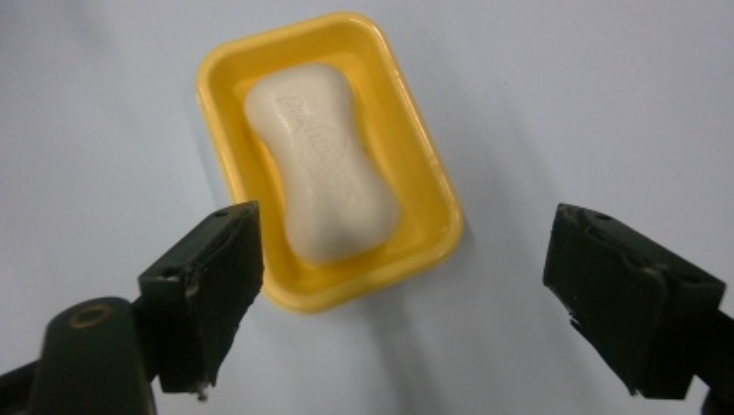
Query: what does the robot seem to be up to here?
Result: It looks like it's lining up to pick up the bar of soap or its yellow dish.
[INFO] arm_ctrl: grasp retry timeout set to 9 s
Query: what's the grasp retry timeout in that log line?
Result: 9 s
Query: What's the camera's distance to the yellow rectangular plastic dish at <424, 173> in cm? Return JSON.
Result: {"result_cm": 17.6}
Query: Say the depth of the point at <665, 255>. Use cm. Return JSON.
Result: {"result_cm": 7.0}
Query: Is the gap between the camera and the point at <383, 237> smaller than 37 centimetres? Return JSON.
Result: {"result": true}
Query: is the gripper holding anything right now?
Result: No, the jaws are open and not gripping anything.
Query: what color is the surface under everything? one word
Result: White
